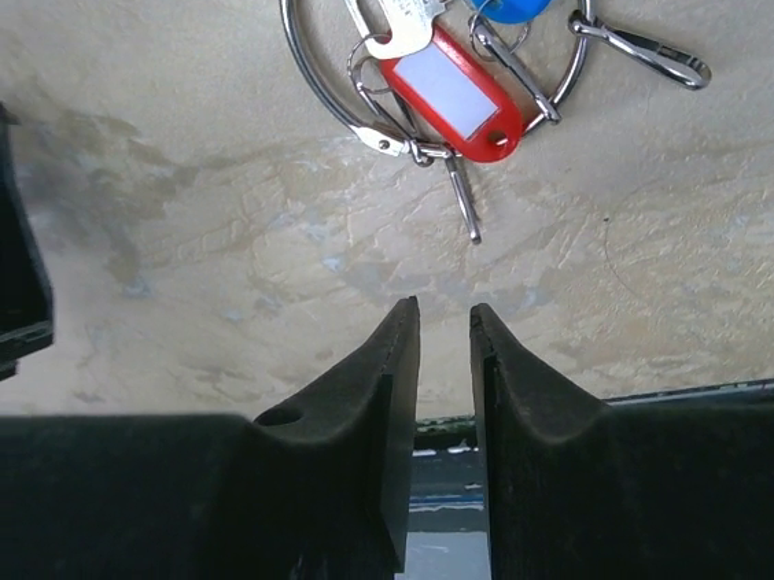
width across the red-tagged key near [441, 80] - 0.022 m
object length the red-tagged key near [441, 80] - 0.040 m
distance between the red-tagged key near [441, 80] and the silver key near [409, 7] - 0.021 m
